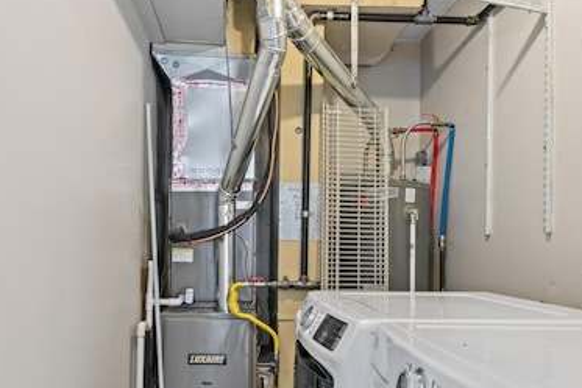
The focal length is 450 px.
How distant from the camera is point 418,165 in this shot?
2652 millimetres

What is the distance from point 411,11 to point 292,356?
5.92ft

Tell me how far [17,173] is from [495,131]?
6.27 ft

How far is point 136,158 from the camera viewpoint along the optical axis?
191cm

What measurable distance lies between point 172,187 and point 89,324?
108 centimetres

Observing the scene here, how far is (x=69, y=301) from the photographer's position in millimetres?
1096

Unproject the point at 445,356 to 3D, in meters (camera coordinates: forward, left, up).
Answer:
(0.72, -0.25, -0.26)

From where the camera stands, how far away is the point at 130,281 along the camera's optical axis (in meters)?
1.78

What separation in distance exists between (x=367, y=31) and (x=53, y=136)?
75.7 inches

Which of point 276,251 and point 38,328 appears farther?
point 276,251

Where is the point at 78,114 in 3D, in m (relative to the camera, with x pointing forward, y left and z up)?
(1.22, 0.59, 0.22)

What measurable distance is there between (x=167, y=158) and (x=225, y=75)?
1.74 feet

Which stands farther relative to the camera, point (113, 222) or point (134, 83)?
point (134, 83)

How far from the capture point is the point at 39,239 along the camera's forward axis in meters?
0.93

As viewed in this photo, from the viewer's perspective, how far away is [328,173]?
2185mm

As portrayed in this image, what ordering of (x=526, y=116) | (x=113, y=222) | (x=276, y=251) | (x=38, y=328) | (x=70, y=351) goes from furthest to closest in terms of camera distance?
(x=276, y=251), (x=526, y=116), (x=113, y=222), (x=70, y=351), (x=38, y=328)

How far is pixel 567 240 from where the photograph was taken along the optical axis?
1636mm

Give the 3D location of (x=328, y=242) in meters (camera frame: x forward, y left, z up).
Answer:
(2.15, -0.17, -0.24)

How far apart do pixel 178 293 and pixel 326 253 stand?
777 mm

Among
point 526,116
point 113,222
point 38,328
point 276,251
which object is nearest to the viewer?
point 38,328

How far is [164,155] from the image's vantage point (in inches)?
95.2

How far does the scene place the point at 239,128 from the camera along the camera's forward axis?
2.01m

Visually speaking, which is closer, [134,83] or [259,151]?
[134,83]
